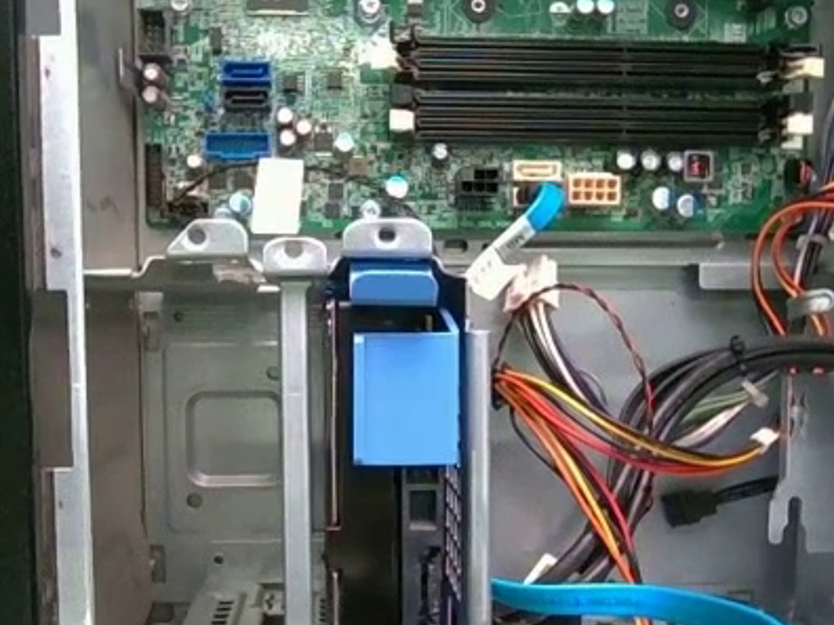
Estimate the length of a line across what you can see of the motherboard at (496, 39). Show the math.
Real size ≈ 24.2 cm
Edges: (137, 39), (807, 39)
Size in pixels = 807 - 137 = 670 px
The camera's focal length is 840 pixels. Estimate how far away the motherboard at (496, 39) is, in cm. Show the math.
Distance = focal length × real size / size in pixels = 840 × 24.2 / 670 = 30.3 cm
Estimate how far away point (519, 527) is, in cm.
32.5
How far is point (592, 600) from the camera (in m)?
0.211
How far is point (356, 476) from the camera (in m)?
0.168
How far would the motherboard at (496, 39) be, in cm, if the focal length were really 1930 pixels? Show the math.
Distance = focal length × real size / size in pixels = 1930 × 24.2 / 670 = 69.7 cm
